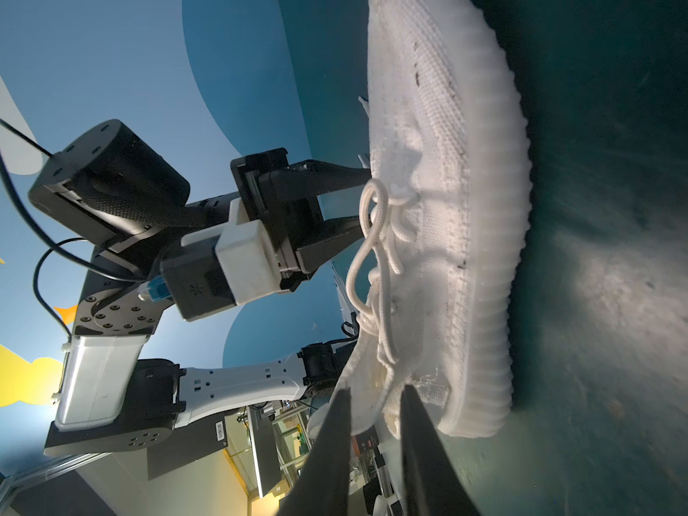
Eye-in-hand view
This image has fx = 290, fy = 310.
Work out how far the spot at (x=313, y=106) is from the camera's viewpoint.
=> 49.9 centimeters
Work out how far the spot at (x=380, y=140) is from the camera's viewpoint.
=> 15.6 centimeters
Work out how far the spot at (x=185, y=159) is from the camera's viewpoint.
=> 66.4 centimeters
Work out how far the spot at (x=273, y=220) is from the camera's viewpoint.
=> 20.3 centimeters
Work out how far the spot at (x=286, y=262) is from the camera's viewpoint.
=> 21.4 centimeters
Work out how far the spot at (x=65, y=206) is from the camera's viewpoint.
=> 20.8 centimeters
